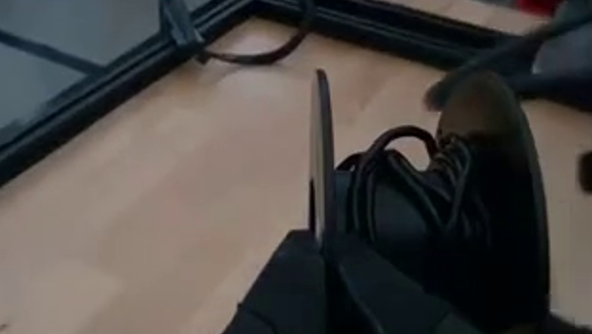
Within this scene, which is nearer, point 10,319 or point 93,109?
point 10,319

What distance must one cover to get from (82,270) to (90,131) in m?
0.142

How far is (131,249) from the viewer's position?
37.5 centimetres

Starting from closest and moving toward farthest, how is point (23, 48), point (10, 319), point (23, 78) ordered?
1. point (10, 319)
2. point (23, 78)
3. point (23, 48)

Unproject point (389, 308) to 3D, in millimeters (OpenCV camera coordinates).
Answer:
(12, 17, 77)

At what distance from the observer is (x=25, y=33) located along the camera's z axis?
7.326 ft

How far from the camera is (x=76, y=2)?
8.103 ft

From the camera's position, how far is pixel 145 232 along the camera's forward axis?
38.6 cm

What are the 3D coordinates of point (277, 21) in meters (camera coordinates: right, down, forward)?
(-0.019, -0.150, 0.632)

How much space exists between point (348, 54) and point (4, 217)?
0.345m

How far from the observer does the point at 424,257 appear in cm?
13.2

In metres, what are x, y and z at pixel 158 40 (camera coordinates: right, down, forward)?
(-0.124, -0.114, 0.547)

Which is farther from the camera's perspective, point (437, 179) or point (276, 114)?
point (276, 114)

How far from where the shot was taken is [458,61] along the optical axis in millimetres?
566

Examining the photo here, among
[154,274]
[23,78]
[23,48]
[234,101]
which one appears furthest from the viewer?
[23,48]

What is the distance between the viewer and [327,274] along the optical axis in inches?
3.47

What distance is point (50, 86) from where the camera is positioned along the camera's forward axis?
6.434 ft

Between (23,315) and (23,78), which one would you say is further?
(23,78)

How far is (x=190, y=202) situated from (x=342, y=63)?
9.29 inches

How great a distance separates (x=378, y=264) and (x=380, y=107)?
1.446 ft

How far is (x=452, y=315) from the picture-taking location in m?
0.074

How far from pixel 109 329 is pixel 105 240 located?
6.8 cm
